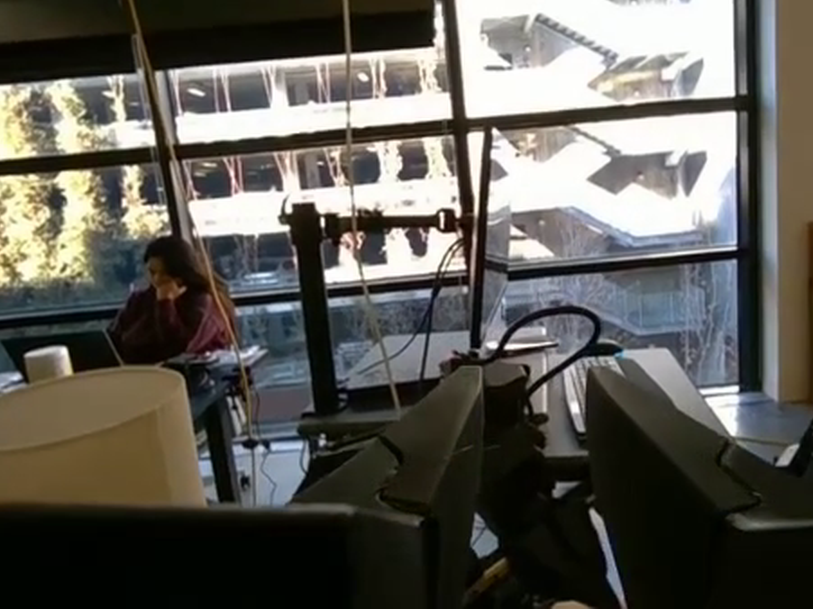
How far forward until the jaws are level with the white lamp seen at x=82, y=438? 222 mm
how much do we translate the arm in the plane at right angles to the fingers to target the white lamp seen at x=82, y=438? left: 268 mm; down: 163 mm
